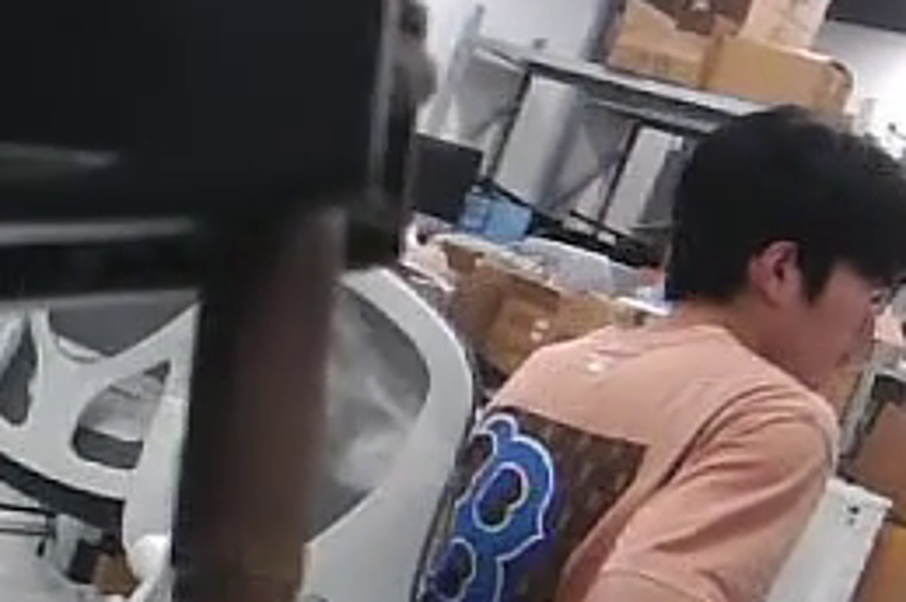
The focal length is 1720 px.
Query: Check whether the width of the sleeve @ (711, 537) is under 0.2 m. Return a boolean.
Result: true
Query: Please tell me the depth of the sleeve @ (711, 537) as seen from the camera. (in metres)
Result: 1.55 m
